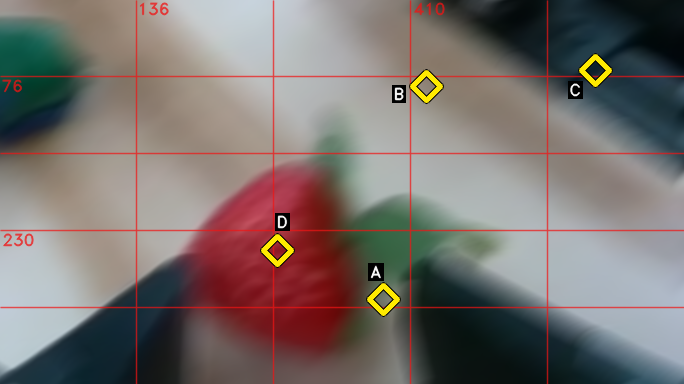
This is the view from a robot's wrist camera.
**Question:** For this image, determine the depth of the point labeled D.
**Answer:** 10.8 centimetres

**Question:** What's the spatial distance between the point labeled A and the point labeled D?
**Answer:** 3.2 centimetres

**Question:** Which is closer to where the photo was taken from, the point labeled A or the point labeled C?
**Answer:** the point labeled A

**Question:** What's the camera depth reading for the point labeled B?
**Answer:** 16.5 centimetres

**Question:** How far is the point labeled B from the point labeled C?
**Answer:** 3.9 centimetres

